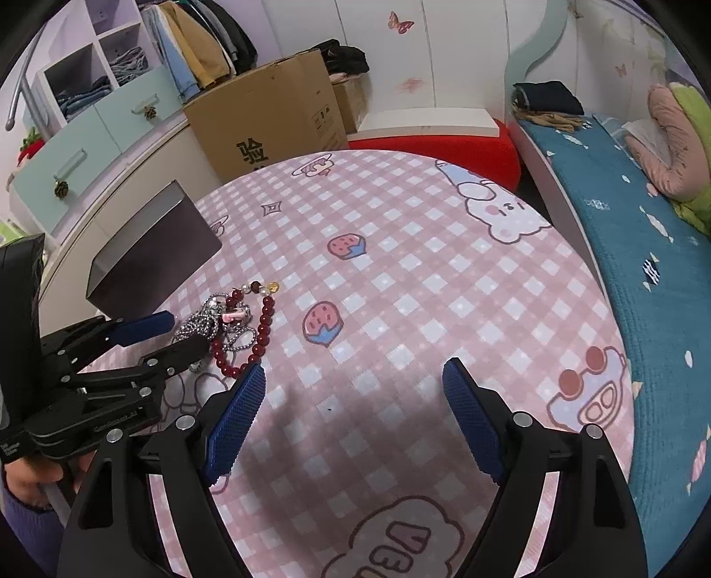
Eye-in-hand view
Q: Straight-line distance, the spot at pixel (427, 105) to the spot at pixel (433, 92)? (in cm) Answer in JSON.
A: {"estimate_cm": 9.0}
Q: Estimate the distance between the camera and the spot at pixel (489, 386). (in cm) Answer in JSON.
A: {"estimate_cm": 12.7}
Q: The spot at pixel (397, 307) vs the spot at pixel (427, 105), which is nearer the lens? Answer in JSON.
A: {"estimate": "spot at pixel (397, 307)"}
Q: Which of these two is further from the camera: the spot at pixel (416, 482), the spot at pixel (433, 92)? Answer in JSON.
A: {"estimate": "spot at pixel (433, 92)"}
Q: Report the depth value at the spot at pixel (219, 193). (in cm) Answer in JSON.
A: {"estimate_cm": 33.6}
